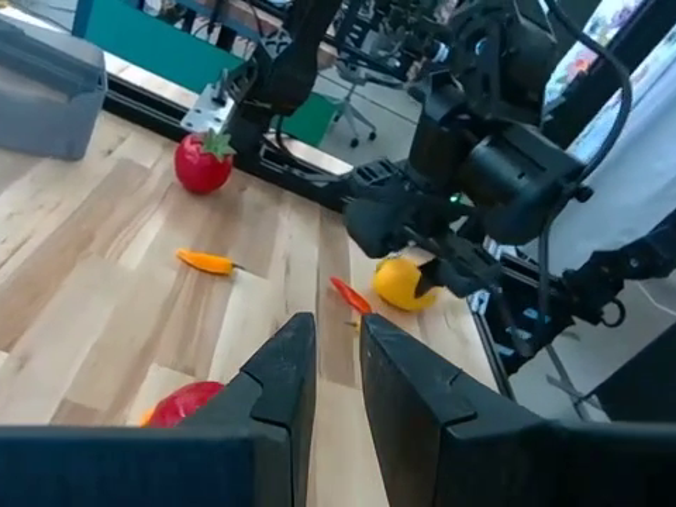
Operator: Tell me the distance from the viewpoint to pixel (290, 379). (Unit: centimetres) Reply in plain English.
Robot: The camera is 7.0 cm from pixel (290, 379).
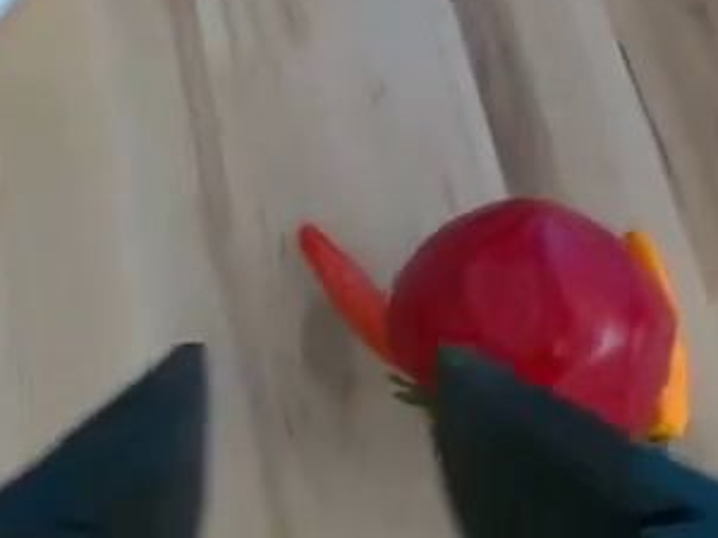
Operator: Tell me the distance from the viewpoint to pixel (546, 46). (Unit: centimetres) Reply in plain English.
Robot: The camera is 25.2 cm from pixel (546, 46).
